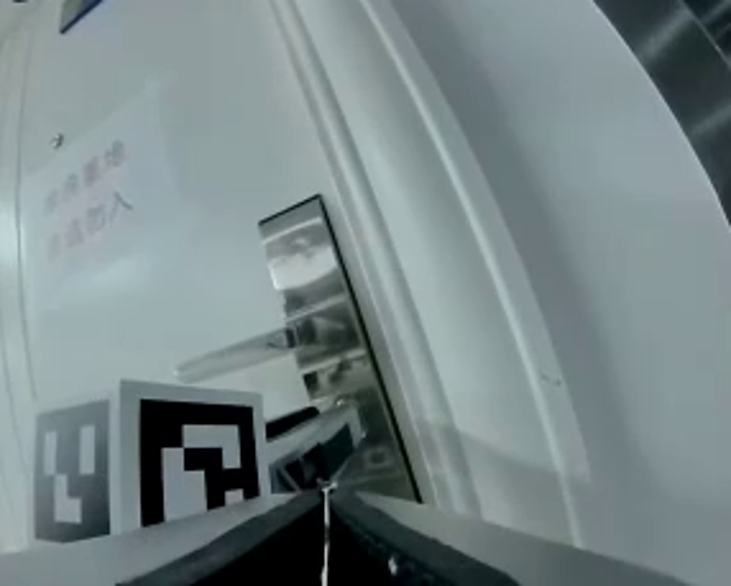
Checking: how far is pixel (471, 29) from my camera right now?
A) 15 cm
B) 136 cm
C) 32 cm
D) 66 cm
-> C
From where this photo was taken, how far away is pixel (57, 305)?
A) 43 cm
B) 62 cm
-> A
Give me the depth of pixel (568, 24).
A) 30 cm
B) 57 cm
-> A
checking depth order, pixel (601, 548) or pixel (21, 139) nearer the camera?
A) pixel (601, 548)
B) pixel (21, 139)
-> A
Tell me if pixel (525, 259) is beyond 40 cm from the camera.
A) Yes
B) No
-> B
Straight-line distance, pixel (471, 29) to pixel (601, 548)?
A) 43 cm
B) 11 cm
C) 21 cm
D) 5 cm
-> A
